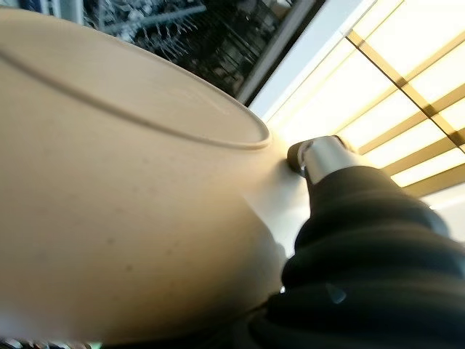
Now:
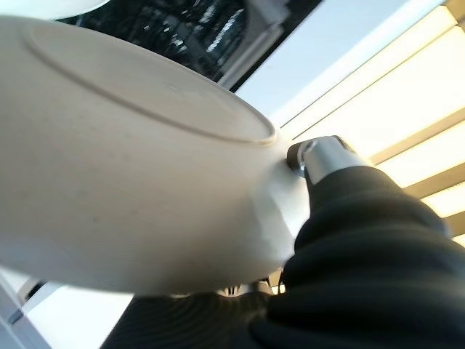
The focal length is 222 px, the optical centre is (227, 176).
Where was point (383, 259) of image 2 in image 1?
on the gripper
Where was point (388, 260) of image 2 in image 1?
on the gripper
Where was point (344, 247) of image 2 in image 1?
on the gripper
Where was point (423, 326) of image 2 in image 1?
on the gripper
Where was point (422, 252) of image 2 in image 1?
on the gripper
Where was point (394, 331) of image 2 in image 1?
on the gripper
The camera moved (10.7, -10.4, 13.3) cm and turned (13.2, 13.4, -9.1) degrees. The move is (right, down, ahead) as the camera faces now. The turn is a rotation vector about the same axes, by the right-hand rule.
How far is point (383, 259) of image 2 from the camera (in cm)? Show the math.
Match in image 1: it moves with the camera, so can't triangulate
Depth by eye ~ 4.4 cm
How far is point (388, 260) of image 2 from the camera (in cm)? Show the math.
Match in image 1: it moves with the camera, so can't triangulate
Depth by eye ~ 4.4 cm
